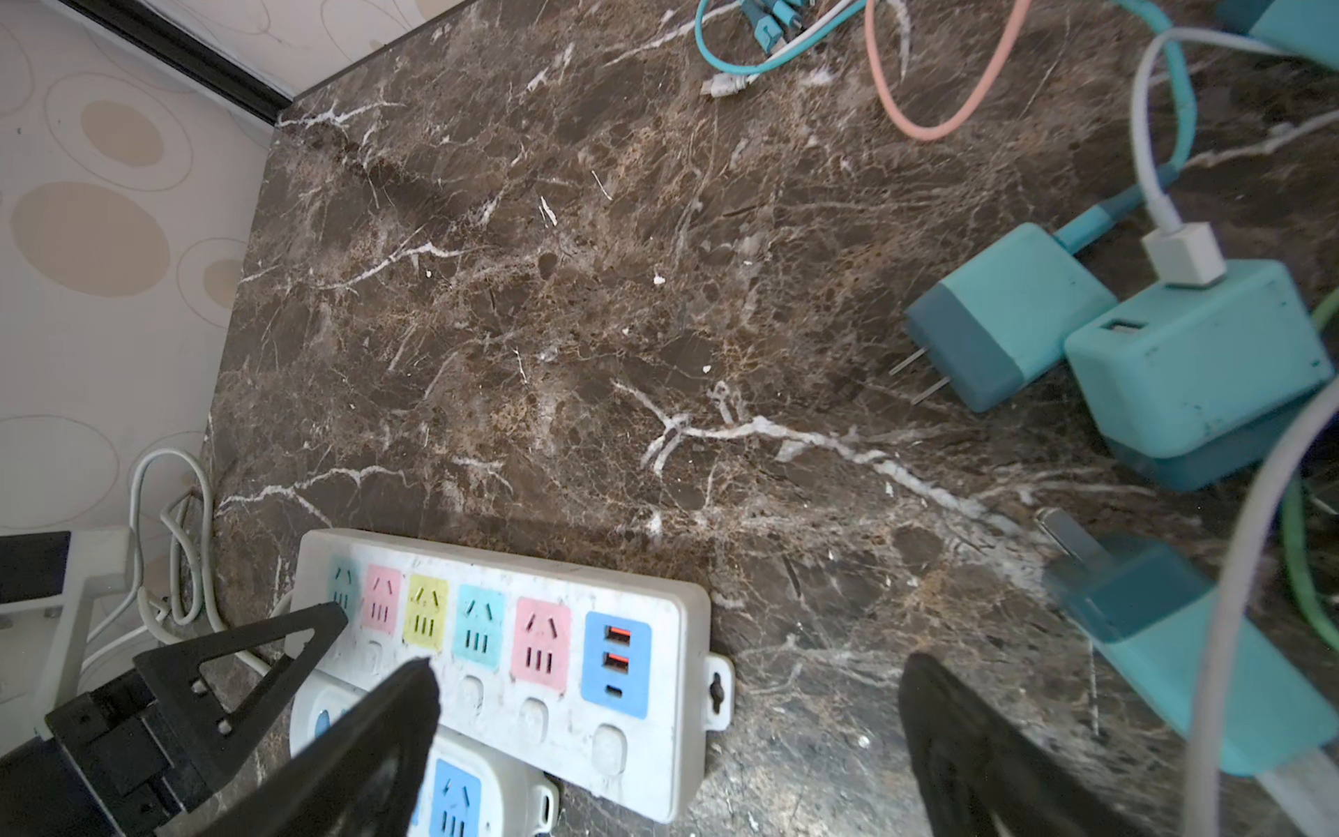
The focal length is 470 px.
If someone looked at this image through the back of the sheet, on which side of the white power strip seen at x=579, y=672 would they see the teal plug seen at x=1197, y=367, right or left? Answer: left
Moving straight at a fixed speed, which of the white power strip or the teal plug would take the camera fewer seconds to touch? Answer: the teal plug
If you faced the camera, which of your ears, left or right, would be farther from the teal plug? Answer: right
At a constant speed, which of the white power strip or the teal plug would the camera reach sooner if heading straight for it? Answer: the teal plug
